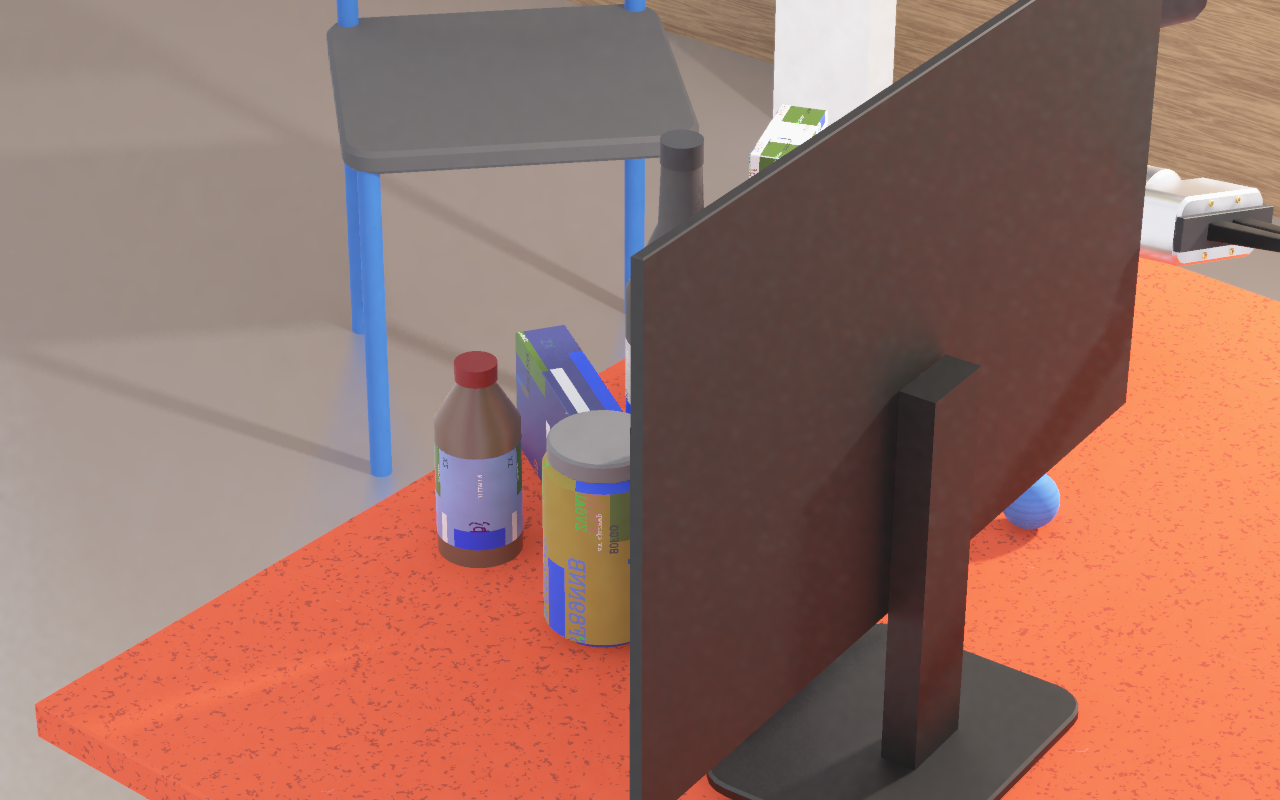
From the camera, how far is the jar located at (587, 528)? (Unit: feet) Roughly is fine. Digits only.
7

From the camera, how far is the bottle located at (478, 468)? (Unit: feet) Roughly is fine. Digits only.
7

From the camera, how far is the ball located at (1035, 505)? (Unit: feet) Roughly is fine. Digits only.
7

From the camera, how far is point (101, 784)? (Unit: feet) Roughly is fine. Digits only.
12

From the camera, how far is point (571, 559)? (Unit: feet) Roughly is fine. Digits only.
7

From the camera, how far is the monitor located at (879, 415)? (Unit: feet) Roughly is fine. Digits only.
6

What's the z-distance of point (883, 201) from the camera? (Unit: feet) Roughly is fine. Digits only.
6

